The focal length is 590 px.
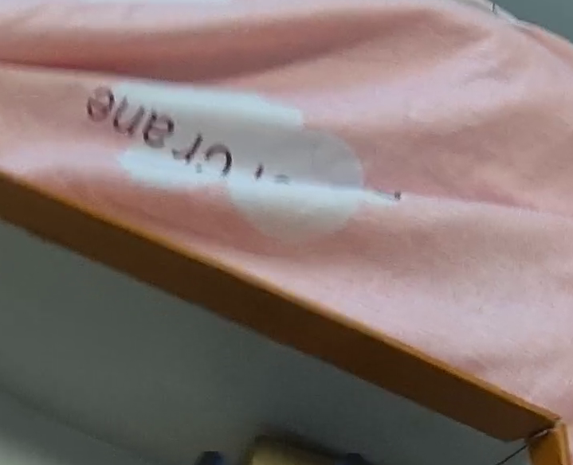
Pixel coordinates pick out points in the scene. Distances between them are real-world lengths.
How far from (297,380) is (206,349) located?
0.026 m

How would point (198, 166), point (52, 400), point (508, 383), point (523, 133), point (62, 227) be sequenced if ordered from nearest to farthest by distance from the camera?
point (62, 227), point (52, 400), point (508, 383), point (198, 166), point (523, 133)

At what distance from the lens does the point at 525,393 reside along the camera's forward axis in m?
0.252

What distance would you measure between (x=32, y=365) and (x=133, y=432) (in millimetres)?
43

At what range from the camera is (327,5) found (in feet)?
1.172

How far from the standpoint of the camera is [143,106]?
30.9 centimetres

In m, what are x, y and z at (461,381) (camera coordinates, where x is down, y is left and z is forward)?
(0.037, -0.045, 0.144)

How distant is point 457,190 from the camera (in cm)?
33.2

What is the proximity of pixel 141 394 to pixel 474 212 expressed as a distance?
0.628 ft

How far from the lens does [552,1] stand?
1.559 meters

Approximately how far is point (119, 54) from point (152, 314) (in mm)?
212

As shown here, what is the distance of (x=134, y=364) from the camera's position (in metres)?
0.171

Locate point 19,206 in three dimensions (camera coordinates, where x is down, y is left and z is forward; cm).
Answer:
(-0.8, 6.7, 14.1)

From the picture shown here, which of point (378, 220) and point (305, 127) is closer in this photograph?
point (378, 220)

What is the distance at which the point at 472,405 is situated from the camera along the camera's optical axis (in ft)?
0.489

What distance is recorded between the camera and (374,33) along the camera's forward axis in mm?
360

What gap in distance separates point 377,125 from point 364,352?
0.202 m

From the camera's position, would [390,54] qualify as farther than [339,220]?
Yes

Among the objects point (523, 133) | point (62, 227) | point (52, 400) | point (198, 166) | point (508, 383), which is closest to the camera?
point (62, 227)

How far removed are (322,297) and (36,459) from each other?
0.462 feet

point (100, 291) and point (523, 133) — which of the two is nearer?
point (100, 291)

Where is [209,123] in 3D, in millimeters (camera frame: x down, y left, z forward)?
(-59, 41, 314)

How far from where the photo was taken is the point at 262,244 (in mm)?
275
